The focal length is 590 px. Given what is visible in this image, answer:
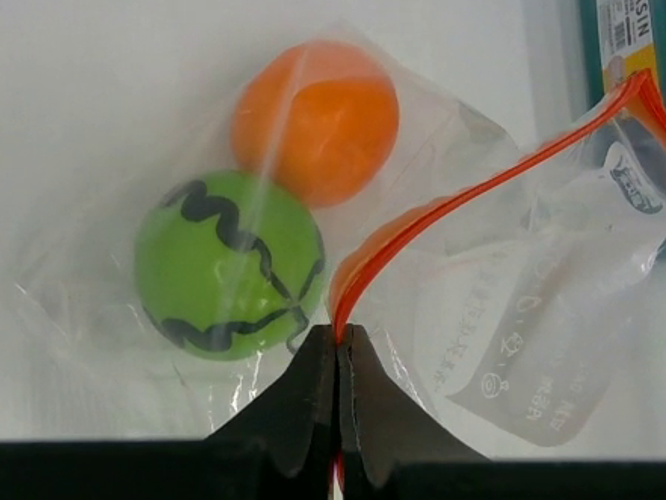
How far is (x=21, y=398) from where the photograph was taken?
25.6cm

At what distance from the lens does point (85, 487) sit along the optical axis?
3.3 cm

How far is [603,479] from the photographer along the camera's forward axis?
3.2cm

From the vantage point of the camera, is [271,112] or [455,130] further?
[455,130]

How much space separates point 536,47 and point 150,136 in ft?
0.938

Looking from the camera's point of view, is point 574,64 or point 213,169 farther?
point 574,64

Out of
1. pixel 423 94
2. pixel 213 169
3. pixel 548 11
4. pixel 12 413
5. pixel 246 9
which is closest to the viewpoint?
pixel 12 413

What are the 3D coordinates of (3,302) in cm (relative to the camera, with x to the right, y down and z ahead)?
(-14.6, 2.3, 25.9)

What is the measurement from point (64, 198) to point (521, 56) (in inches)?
12.48

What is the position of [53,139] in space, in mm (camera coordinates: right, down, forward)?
(-132, -52, 279)

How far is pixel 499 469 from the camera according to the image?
0.033 meters

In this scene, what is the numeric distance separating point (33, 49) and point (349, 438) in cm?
27.8

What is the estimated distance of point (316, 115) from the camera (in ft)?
0.937

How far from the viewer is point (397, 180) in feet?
1.159

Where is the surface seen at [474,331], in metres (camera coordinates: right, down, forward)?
(0.086, 0.049, 0.354)

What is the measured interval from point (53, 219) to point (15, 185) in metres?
0.022

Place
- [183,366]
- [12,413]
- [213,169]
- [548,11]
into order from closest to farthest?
[12,413] < [183,366] < [213,169] < [548,11]

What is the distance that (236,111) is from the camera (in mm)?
308

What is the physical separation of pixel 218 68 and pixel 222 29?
2.3 centimetres

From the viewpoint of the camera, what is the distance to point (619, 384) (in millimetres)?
409

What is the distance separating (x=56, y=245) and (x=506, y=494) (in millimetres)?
277

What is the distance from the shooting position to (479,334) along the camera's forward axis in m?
0.355

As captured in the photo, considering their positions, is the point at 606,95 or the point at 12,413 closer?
the point at 12,413
